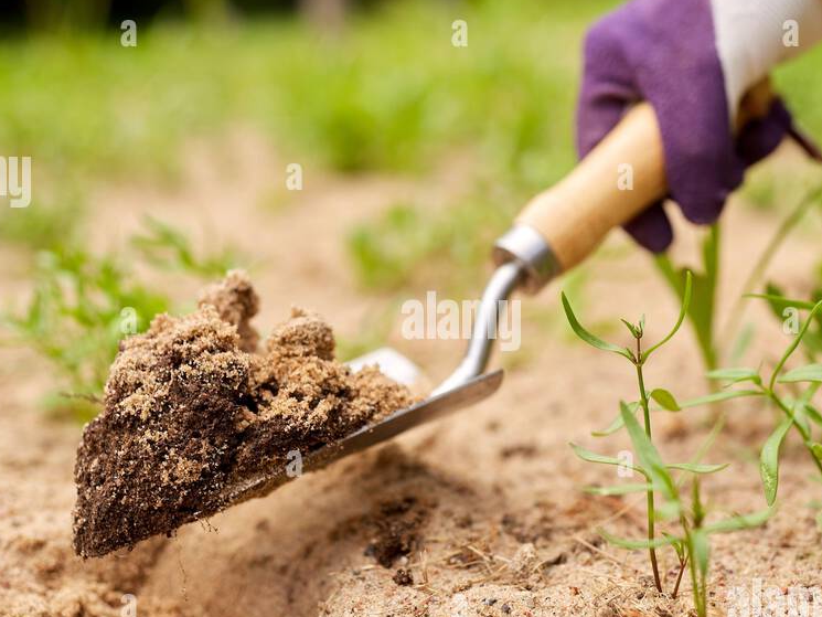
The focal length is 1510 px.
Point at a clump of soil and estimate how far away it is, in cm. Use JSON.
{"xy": [213, 417], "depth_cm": 53.0}
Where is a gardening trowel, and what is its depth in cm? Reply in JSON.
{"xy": [526, 270], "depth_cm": 58.7}
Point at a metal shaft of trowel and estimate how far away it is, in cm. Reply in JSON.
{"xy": [503, 280], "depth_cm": 58.4}
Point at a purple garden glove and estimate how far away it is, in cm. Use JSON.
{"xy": [676, 93], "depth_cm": 58.5}
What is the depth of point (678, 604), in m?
0.511
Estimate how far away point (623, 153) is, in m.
0.590
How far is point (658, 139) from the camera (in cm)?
58.9
